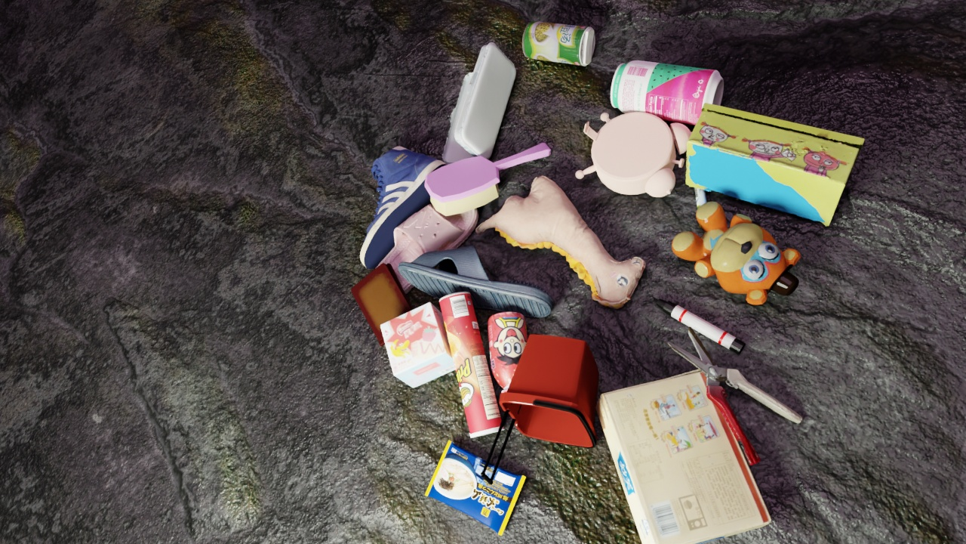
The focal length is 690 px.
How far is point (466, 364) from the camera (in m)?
1.026
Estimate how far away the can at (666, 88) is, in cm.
113.5
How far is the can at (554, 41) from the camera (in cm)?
126.5
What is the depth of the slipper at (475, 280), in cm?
111.7
